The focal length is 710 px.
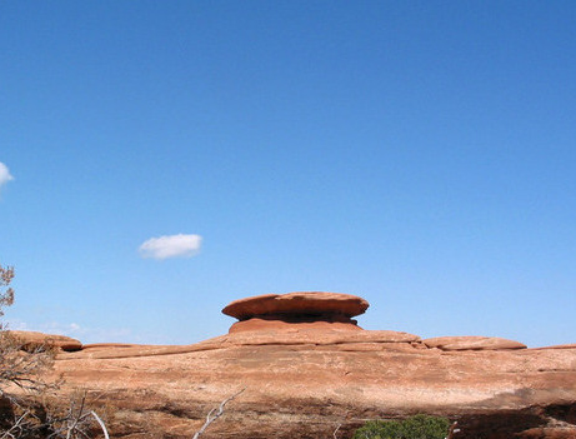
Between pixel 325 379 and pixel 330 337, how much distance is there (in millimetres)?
2057

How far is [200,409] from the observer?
54.9 feet

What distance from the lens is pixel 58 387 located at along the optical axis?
525 inches

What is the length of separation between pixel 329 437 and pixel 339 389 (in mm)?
1257

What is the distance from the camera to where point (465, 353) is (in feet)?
64.0

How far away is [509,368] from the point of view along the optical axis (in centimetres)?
1875

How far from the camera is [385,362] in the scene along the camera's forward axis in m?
18.6

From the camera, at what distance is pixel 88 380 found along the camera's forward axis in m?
17.3

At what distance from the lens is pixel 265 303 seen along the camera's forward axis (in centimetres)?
2230

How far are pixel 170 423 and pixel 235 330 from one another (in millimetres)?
5147

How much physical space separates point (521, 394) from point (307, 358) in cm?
552

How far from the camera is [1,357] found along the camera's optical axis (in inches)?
431

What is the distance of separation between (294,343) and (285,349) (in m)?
0.47

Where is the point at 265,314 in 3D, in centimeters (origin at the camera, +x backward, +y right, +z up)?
(-2236, -72, -305)

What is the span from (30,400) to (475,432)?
10.6 metres

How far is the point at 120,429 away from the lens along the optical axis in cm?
1670

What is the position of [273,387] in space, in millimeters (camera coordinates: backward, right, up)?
(-17320, -376, -4186)

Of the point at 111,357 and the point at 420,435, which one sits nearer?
the point at 420,435

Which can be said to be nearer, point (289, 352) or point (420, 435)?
point (420, 435)

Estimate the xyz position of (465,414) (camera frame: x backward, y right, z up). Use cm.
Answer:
(-1730, 439, -484)
